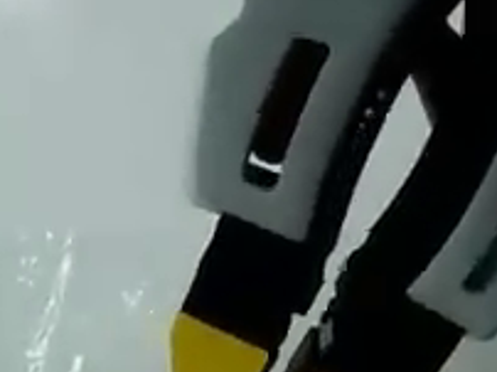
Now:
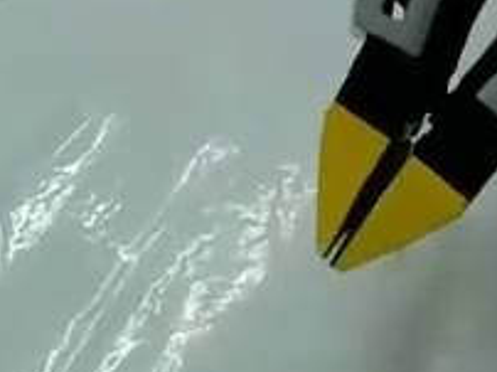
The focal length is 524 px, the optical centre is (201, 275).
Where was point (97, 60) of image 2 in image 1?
[10, 151]
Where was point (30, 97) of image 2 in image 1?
out of view
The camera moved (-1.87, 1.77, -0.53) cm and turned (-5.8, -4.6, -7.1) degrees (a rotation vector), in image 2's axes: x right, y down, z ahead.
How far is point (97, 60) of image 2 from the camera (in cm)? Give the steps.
In image 1: (10, 151)
Lens distortion: too large to triangulate
Depth by eye: about 35.5 cm
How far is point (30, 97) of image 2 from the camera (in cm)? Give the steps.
In image 1: out of view, so can't triangulate
Depth by eye: about 34.6 cm
